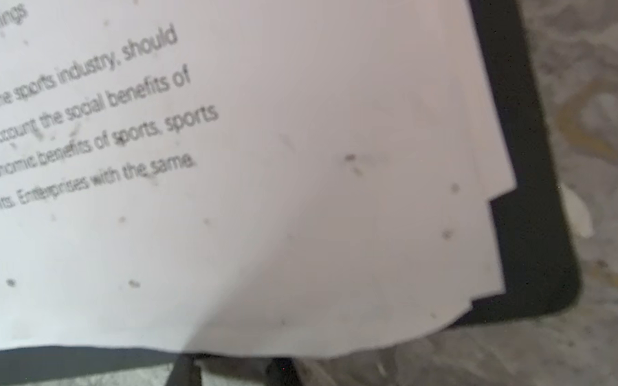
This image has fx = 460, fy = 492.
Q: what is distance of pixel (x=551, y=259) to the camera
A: Around 8.4 cm.
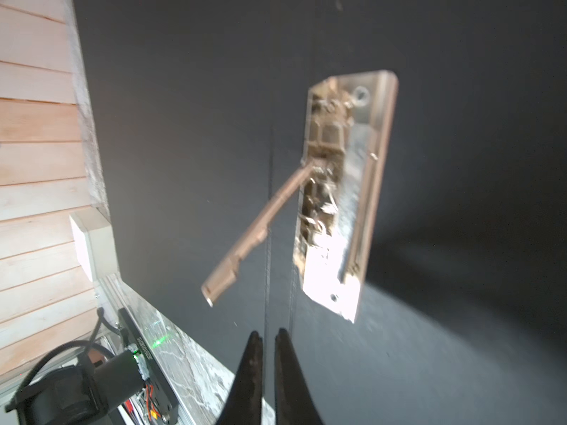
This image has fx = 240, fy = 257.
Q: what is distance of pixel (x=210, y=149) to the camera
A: Around 15.2 cm.
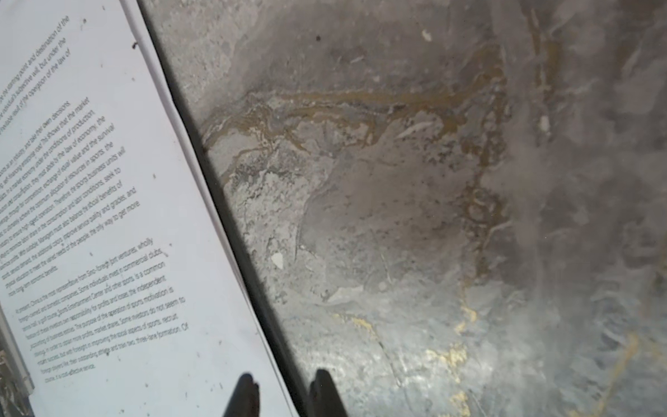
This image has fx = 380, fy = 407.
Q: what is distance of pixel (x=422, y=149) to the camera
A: Around 11.5 cm.
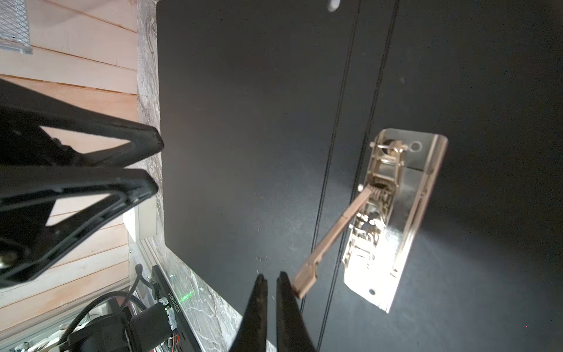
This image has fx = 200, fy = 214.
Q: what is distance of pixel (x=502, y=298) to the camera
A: Around 8.7 cm.
